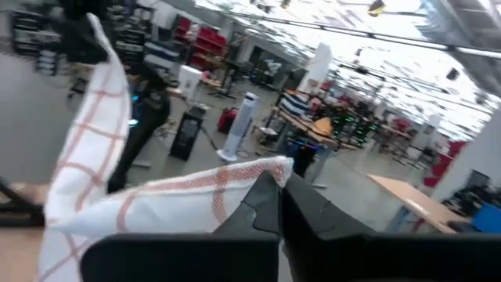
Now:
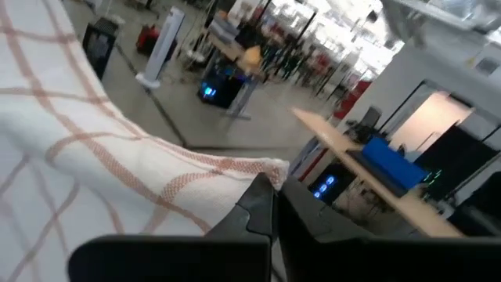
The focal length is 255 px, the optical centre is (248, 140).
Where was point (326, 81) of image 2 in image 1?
[408, 145]
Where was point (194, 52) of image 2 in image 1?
[267, 127]
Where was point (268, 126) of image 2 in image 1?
[346, 196]
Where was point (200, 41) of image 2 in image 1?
[271, 117]
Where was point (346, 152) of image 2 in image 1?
[448, 225]
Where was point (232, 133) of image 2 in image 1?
hidden
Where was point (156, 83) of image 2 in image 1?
[233, 157]
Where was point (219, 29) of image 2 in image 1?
[289, 105]
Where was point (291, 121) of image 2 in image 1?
[372, 190]
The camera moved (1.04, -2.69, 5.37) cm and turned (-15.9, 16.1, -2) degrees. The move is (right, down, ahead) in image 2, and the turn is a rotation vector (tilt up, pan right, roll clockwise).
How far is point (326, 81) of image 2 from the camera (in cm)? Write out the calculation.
In image 1: (408, 145)
Lens distortion: small
With the camera's turn undone = (408, 145) rotated by (15.9, -16.1, 2) degrees = (325, 80)
Shift in x = 325 - 326 = -1 px, too small to triangulate
Depth ~ 552.5 cm
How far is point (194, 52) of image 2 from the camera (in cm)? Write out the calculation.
In image 1: (267, 127)
Lens distortion: small
With the camera's turn undone = (267, 127) rotated by (15.9, -16.1, 2) degrees = (195, 51)
Shift in x = 195 - 194 = 1 px, too small to triangulate
Depth ~ 442.2 cm
